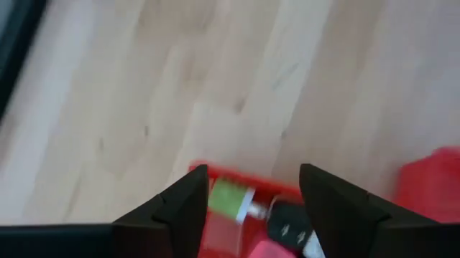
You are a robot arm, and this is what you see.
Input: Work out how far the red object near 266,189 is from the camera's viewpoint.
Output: 207 mm
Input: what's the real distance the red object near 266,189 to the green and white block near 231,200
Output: 37 mm
